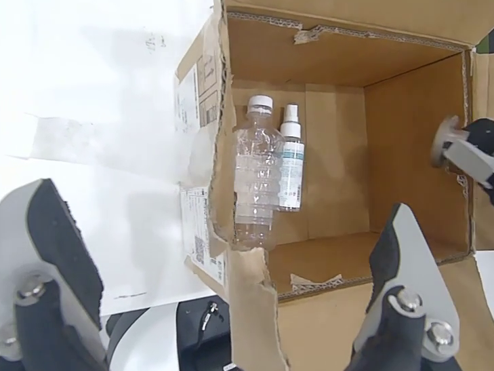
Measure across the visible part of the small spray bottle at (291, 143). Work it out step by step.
Actual span ~ 13.8 cm
Opposite edges: (290, 211), (292, 104)
Span in pixels = sqrt((292 - 290)**2 + (211 - 104)**2) = 107 px
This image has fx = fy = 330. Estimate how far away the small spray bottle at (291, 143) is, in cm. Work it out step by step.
Depth = focal length * actual span / span in pixels = 330 * 13.8 / 107 = 42.6 cm
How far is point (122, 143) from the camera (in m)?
0.371
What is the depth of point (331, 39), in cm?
31.2
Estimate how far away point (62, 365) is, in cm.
6.6
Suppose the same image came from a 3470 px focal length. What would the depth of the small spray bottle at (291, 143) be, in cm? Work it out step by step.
Depth = focal length * actual span / span in pixels = 3470 * 13.8 / 107 = 447.5 cm
